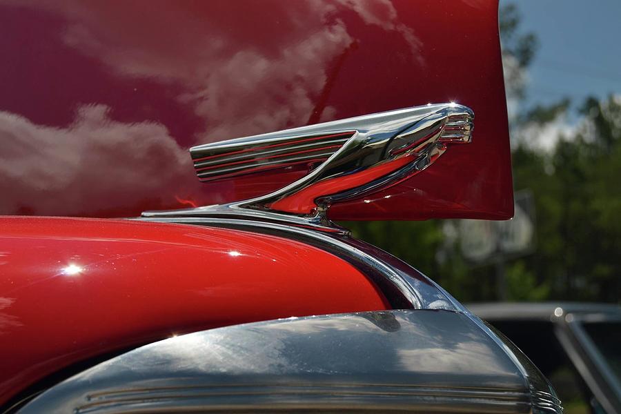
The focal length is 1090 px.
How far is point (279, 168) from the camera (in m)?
0.983
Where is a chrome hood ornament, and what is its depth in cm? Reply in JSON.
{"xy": [332, 161], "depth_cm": 94.0}
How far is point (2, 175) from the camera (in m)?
1.098
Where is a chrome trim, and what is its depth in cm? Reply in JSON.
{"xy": [349, 250], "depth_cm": 90.9}
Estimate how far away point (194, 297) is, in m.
0.798
